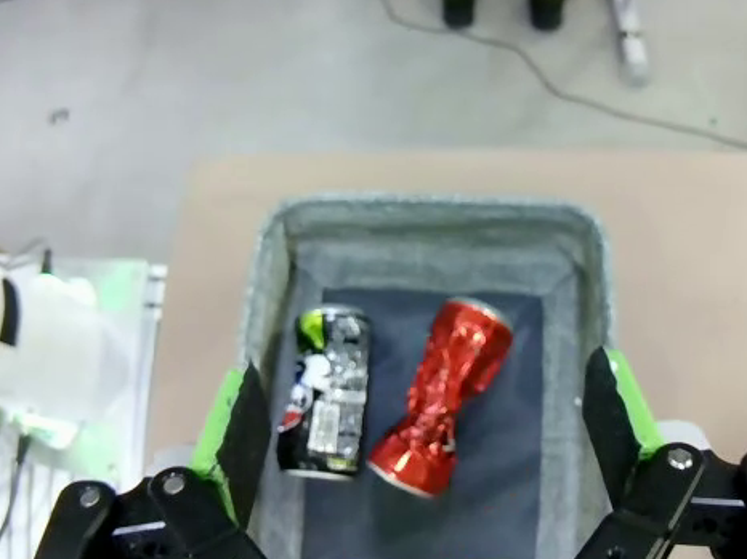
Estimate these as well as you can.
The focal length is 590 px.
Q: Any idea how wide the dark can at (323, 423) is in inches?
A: about 1.9 inches
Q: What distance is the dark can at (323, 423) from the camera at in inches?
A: about 14.0 inches
